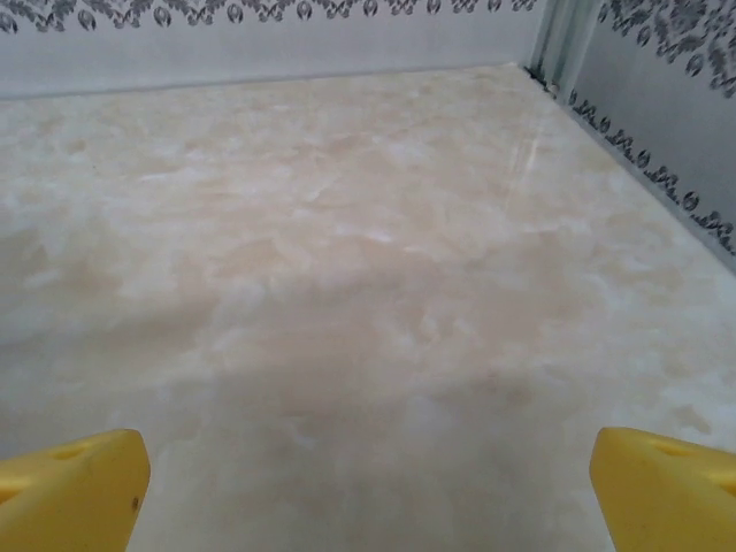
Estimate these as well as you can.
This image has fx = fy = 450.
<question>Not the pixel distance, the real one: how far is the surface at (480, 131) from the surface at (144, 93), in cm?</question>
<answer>approximately 27.4 centimetres</answer>
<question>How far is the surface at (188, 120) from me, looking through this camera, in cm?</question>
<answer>approximately 34.2 centimetres</answer>
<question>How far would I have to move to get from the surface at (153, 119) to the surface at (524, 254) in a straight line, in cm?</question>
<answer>approximately 28.8 centimetres</answer>
